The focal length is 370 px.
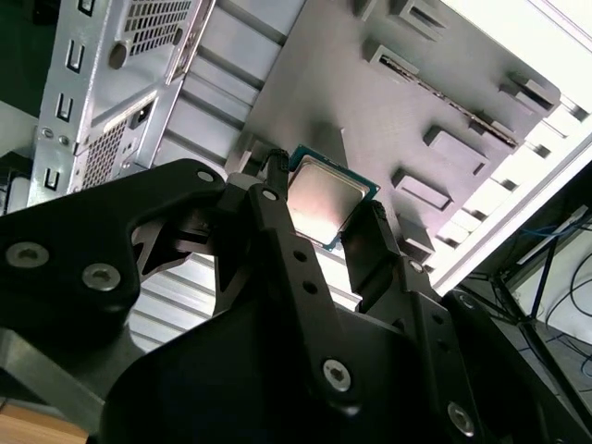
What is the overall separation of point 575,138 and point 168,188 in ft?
1.21

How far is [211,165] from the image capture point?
349 mm

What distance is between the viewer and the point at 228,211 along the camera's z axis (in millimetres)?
112

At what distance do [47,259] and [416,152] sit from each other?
0.31m

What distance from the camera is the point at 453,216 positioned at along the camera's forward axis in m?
0.37

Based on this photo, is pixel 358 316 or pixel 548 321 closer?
pixel 358 316

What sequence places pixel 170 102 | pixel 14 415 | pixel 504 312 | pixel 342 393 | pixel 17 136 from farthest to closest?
1. pixel 504 312
2. pixel 14 415
3. pixel 17 136
4. pixel 170 102
5. pixel 342 393

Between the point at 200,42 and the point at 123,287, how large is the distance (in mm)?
275

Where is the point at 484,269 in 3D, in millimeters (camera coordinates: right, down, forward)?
(735, 194, 1415)

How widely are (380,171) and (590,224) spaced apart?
3.960 ft

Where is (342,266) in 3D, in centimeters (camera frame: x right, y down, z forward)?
(5.3, 5.2, 40.8)

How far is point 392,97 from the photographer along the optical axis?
303mm

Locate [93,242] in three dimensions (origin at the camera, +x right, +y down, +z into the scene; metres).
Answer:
(-0.039, 0.004, 0.070)

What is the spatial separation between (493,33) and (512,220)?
184mm

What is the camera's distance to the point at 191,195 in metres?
0.10

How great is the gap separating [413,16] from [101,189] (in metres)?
0.25

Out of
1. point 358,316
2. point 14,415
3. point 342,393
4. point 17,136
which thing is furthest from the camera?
point 14,415

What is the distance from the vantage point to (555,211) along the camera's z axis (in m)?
1.26

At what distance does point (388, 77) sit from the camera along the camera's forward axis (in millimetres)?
294

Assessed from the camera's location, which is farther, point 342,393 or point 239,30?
point 239,30

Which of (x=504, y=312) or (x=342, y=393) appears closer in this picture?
(x=342, y=393)

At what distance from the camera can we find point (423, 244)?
1.100 feet

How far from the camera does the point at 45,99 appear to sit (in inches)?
5.73
